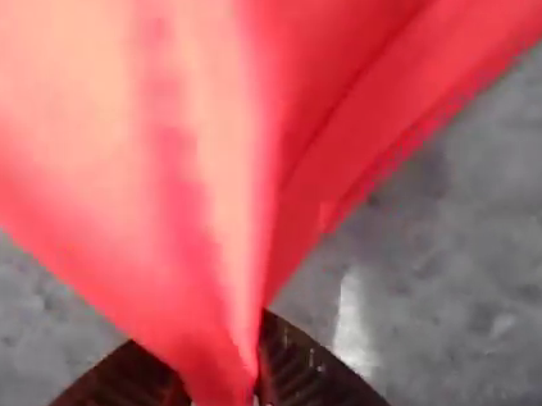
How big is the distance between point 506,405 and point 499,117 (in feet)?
0.322

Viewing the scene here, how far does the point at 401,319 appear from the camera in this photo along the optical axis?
17.5 cm

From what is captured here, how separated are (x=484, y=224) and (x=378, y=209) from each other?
0.029 metres

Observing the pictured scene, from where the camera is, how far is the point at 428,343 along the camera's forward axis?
0.583 feet

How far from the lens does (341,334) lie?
17.9 cm

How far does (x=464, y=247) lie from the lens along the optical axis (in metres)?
0.162

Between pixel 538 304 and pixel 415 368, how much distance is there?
0.138ft

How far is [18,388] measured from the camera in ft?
0.664

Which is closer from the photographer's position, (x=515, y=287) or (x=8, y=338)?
(x=515, y=287)

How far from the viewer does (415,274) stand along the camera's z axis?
16.7 cm

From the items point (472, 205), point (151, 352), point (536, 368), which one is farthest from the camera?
point (536, 368)

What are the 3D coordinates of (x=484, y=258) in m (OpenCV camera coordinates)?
(0.060, 0.016, 0.162)

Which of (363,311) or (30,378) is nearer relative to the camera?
(363,311)

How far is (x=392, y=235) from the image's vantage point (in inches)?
6.37

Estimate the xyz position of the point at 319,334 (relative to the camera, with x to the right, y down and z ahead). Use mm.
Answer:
(15, 41, 180)

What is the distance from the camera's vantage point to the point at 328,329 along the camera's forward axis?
0.179 metres

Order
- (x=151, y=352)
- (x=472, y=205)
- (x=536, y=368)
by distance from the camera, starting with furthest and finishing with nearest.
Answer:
(x=536, y=368) → (x=472, y=205) → (x=151, y=352)

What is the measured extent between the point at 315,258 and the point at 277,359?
0.187 ft

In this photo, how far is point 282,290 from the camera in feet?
0.569

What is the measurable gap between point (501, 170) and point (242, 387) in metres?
0.087

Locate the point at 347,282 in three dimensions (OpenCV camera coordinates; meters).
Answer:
(0.023, 0.024, 0.170)
